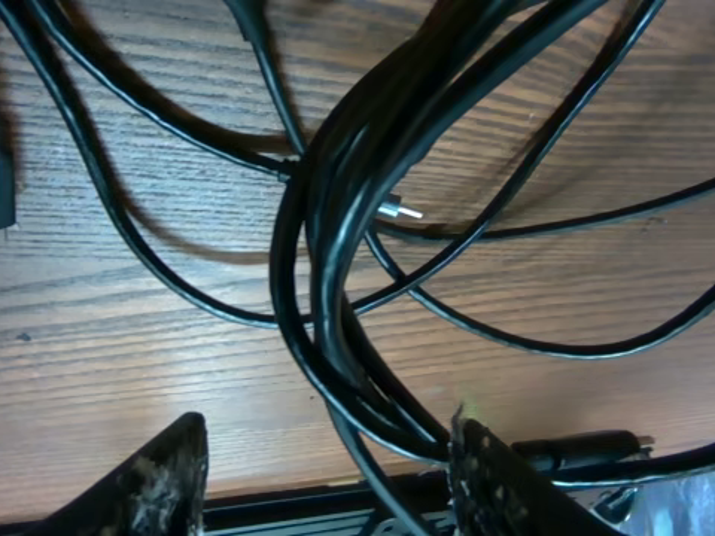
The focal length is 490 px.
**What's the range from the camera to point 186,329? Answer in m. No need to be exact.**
approximately 0.19 m

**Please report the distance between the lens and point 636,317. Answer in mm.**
approximately 261 mm

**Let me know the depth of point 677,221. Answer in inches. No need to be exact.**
approximately 8 in

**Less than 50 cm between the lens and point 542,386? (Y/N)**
Y

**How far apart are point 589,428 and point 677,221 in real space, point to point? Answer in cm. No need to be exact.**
approximately 20 cm

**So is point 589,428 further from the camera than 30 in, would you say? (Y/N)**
N

